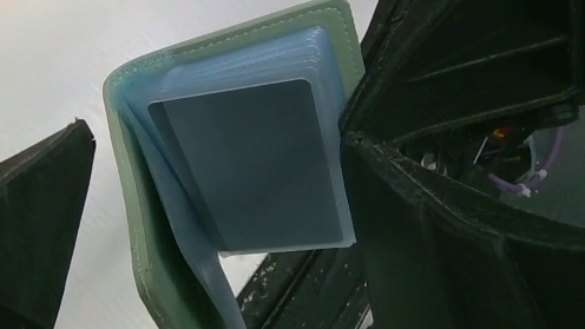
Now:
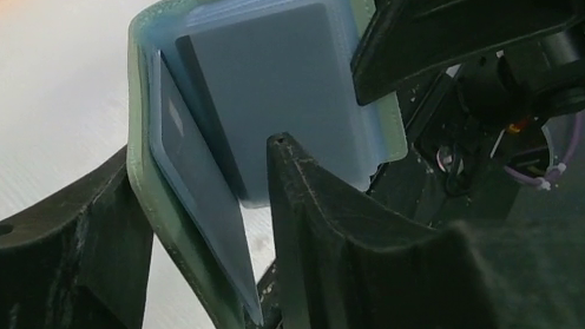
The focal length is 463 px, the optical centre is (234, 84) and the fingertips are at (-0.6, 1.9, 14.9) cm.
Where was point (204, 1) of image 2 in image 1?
[182, 61]
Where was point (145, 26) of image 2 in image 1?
[119, 87]
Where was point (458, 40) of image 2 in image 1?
[452, 103]
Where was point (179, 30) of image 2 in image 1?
[154, 94]
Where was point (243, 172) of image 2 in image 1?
[221, 229]
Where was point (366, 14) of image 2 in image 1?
[355, 76]
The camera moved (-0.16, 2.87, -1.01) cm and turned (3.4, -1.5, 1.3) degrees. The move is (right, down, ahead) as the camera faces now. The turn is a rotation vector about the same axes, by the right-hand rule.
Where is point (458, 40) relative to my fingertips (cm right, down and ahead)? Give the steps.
Same point in image 1: (452, 103)
Lens distortion: small
Without the rotation = (452, 103) rotated by (-3.4, 1.5, -1.3) degrees = (469, 126)
Disparity in y = 126 − 40 = 86 px
Pixels from centre = 126 − 84 = 42 px
Depth = (focal length × move down − pixels from centre × move ahead) / disparity = (463 × 2.87 − 42 × (-1.01)) / 86 = (1328.81 − (-42.42)) / 86 = 1371.23 / 86 = 15.9 cm
Right of the camera = (x − centre x) × depth / focal length = (458 − 234) × 15.9 / 463 = 7.7 cm
Down from the camera = (y − centre y) × depth / focal length = (40 − 84) × 15.9 / 463 = -1.5 cm
From the fingertips = (right, down, depth) − fingertips = (7.7, -1.5, 15.9) − (-0.6, 1.9, 14.9) = (8.3, -3.4, 1.0) cm
Would the fingertips close on that exact spot? no
